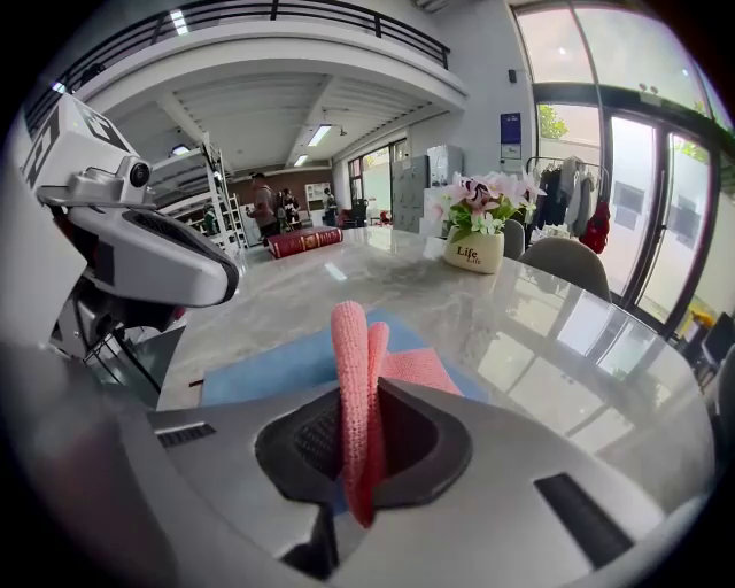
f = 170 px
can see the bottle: no
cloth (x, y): (350,379)
